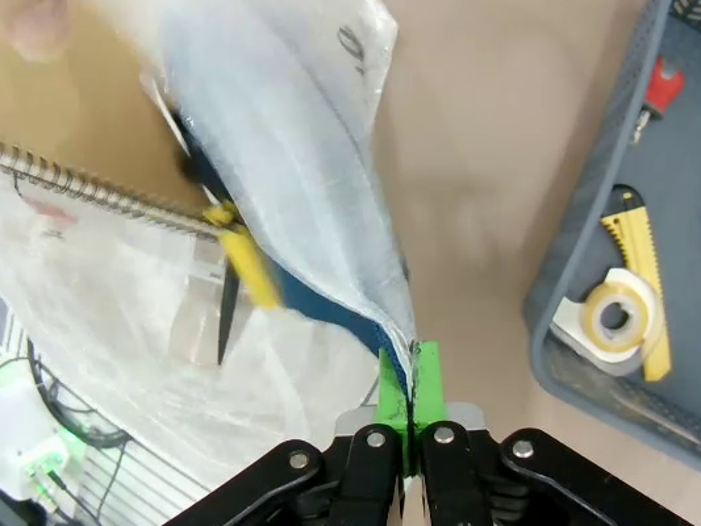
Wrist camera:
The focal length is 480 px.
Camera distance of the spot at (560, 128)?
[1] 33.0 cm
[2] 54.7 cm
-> 1
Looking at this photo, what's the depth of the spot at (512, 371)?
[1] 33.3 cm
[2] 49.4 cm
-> 1
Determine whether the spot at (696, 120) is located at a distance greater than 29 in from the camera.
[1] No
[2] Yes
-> 1
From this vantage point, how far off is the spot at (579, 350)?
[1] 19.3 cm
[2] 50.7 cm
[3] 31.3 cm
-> 3
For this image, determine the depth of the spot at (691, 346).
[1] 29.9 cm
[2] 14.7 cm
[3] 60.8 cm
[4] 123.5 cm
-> 1
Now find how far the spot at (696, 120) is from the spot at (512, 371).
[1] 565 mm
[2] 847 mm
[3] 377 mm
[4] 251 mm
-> 4
